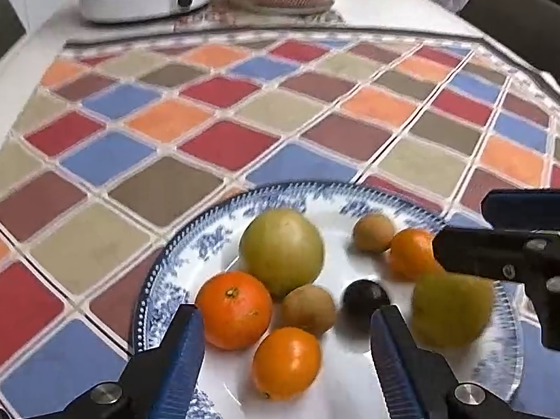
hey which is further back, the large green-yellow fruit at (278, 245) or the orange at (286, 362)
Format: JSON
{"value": "large green-yellow fruit"}
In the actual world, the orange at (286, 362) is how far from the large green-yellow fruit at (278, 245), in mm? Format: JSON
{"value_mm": 64}
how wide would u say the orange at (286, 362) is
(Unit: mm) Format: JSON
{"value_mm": 32}
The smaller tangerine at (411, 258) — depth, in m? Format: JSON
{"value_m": 0.237}
